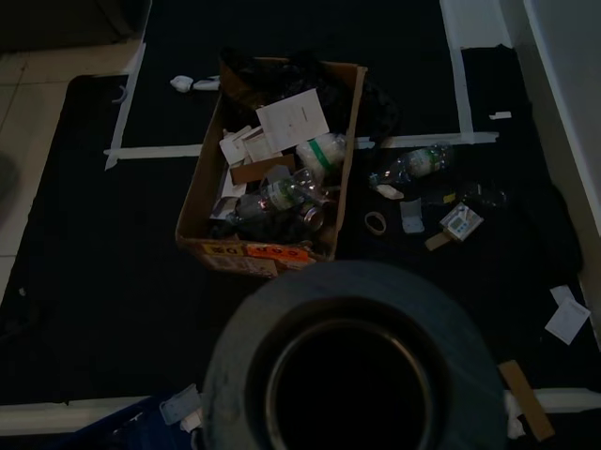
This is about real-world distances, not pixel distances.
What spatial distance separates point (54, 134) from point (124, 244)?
375 millimetres

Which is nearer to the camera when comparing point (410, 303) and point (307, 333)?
point (307, 333)

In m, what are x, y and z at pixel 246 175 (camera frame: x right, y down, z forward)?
(-0.098, -0.084, 0.692)

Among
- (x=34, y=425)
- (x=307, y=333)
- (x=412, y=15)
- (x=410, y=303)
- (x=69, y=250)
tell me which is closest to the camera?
(x=307, y=333)

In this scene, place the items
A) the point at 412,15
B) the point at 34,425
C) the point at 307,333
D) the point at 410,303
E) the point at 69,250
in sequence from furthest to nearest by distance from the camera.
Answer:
1. the point at 412,15
2. the point at 69,250
3. the point at 34,425
4. the point at 410,303
5. the point at 307,333

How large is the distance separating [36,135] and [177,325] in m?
0.626

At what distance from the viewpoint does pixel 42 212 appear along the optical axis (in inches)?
32.94

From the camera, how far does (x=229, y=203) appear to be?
2.326ft

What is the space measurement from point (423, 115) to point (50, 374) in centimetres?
90.6

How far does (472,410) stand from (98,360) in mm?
721

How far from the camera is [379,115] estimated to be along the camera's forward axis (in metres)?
0.824

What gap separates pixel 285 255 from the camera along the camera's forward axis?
0.598 metres

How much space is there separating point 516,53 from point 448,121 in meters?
0.252

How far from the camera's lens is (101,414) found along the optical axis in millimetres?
660

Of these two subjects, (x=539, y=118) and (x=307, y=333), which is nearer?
(x=307, y=333)

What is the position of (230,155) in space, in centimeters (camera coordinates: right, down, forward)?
(-13.0, -12.5, 70.9)

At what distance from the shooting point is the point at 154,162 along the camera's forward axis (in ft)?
2.821

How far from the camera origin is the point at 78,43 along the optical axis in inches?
40.04

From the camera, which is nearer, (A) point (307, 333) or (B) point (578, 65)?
(A) point (307, 333)

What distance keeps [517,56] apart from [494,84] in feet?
0.318

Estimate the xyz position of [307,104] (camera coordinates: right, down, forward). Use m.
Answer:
(0.013, -0.212, 0.685)

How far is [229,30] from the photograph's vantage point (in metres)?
1.006

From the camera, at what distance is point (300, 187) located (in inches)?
25.40
